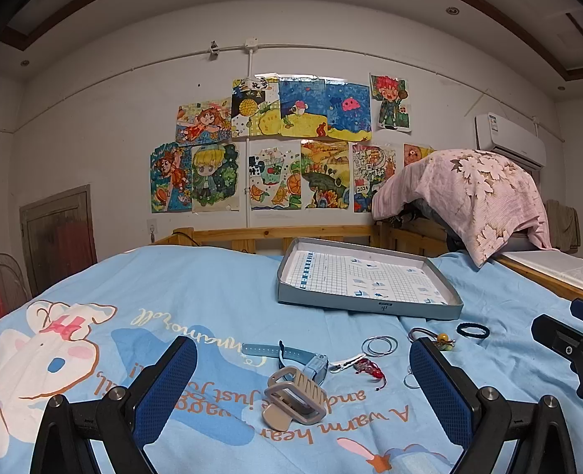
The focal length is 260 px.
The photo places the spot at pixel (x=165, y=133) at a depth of 120 centimeters.
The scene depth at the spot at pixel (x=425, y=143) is 132 centimeters.
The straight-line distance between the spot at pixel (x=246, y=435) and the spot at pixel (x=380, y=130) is 146 centimeters.
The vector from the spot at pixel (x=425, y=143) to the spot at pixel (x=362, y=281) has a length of 123 centimeters.
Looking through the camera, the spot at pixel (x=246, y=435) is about 17 centimeters away.
